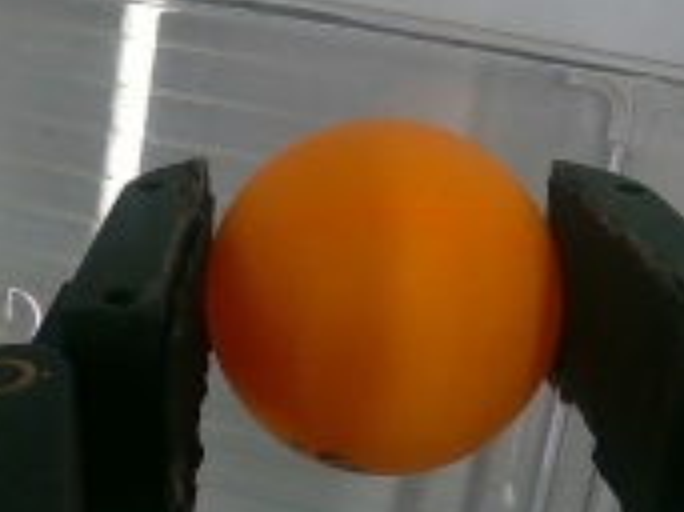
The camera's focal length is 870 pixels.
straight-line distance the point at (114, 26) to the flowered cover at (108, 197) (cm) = not in view
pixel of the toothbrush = not in the image
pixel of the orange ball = (386, 298)
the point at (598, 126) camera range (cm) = 17.7
